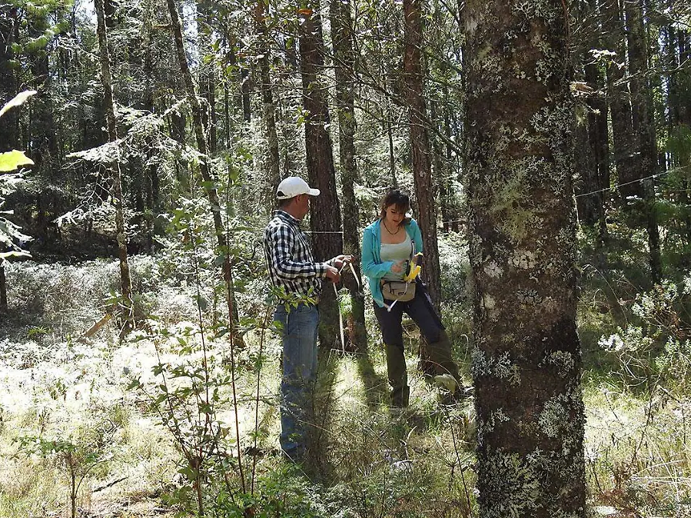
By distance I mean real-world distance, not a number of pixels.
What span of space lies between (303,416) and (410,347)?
12.3 feet

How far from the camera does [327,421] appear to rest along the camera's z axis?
14.3ft

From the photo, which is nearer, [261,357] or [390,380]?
[261,357]

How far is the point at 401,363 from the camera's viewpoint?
16.3ft

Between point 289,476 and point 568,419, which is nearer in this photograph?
point 568,419

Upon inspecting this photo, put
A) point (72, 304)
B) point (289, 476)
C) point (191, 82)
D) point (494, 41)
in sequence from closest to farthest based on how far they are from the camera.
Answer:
point (494, 41), point (289, 476), point (191, 82), point (72, 304)

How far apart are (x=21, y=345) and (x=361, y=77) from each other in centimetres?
845

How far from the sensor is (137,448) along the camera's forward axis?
4.32 metres

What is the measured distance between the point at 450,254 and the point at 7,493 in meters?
11.5

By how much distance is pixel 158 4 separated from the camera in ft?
39.6

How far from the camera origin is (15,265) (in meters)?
21.0

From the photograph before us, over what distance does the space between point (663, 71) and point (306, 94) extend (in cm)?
309

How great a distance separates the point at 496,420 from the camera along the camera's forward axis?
2.08 m

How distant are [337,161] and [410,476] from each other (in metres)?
9.60

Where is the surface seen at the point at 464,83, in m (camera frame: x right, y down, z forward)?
(0.47, -0.70, 2.28)

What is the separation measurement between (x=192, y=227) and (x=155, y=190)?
2733cm

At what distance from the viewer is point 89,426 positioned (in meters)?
4.78

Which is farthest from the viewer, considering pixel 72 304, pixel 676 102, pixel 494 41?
pixel 72 304

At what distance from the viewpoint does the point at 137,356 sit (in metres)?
7.54

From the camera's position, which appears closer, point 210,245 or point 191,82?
point 210,245

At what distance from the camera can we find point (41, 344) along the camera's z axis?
53.4 feet

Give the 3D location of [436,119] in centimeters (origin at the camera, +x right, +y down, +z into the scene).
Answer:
(133, -206, 847)

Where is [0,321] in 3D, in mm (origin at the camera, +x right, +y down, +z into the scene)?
(-12038, 2183, 19530)
